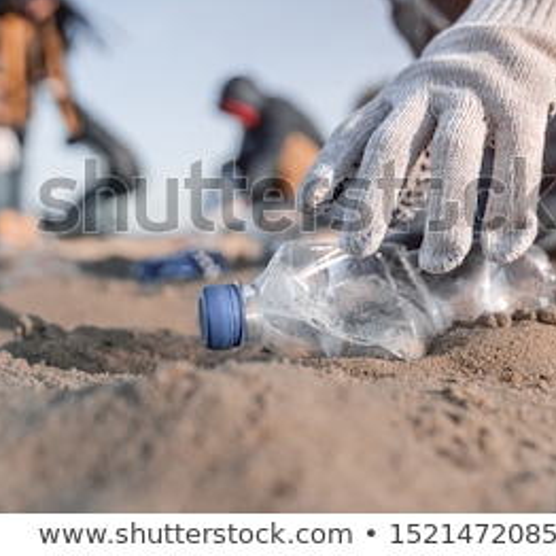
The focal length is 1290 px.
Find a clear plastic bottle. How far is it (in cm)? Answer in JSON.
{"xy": [366, 300], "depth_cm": 68.7}
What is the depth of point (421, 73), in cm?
64.7
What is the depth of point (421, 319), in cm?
67.6
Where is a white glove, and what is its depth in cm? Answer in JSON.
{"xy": [459, 126], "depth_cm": 62.3}
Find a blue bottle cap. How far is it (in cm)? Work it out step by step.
Pixel: (221, 317)
Endpoints: (219, 285), (221, 346)
Apparent size = √((221 − 219)² + (346 − 285)²) = 61 px
Real size ≈ 3.0 cm
Depth = focal length × real size / apparent size = 1290 × 3.0 / 61 = 63.4 cm
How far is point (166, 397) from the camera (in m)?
0.540
